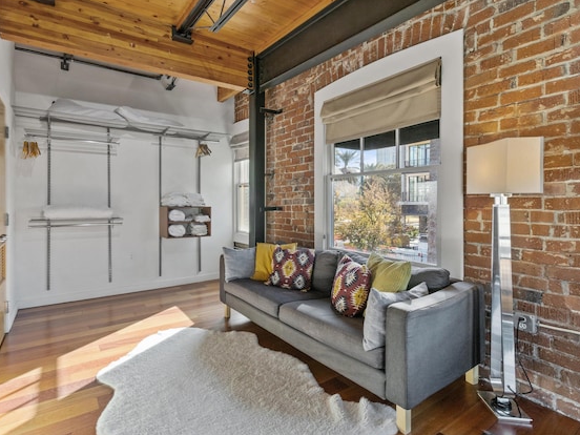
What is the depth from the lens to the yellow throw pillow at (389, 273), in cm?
226.0
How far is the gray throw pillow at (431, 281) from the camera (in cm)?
221.9
